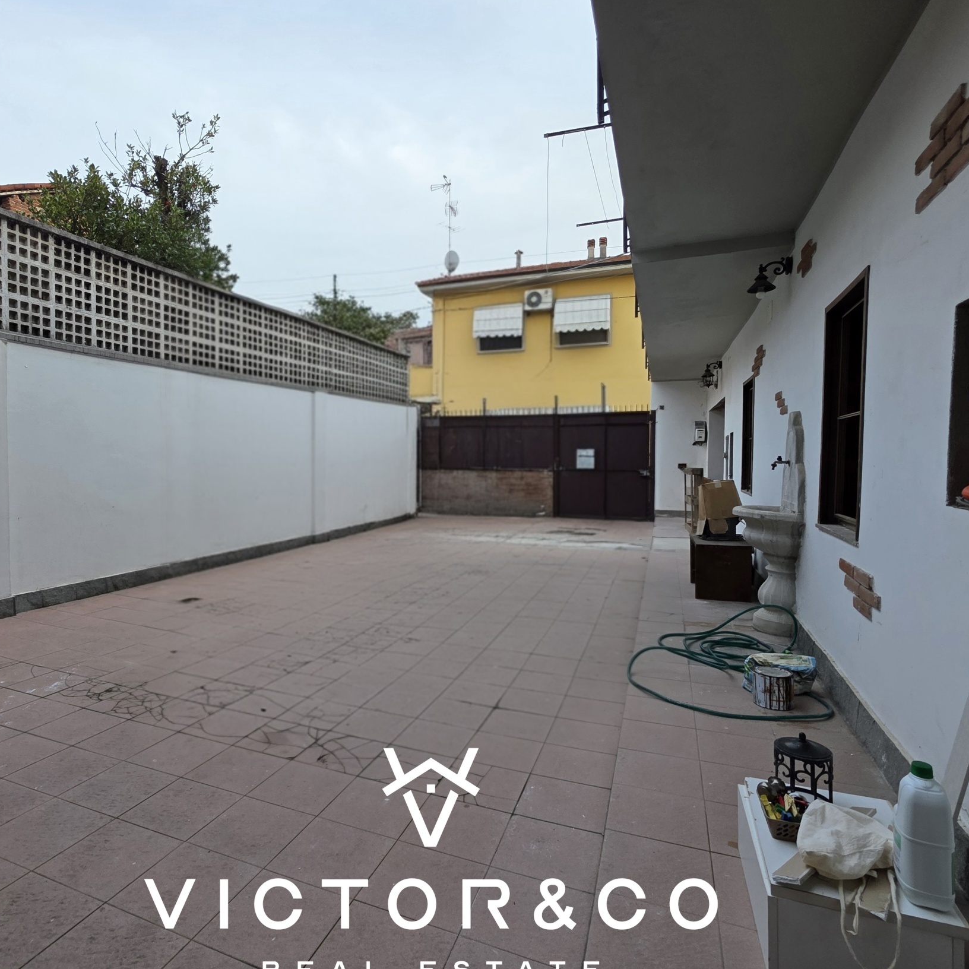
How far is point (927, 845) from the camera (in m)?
1.34
